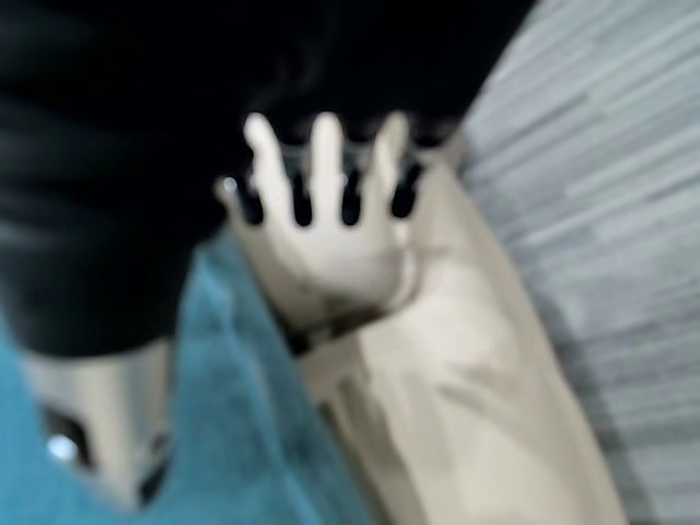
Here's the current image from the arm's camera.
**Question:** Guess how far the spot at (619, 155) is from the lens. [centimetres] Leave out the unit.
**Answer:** 57.2

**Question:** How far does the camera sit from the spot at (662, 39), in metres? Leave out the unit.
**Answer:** 0.596

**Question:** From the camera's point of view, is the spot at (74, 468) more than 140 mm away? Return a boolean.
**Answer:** false

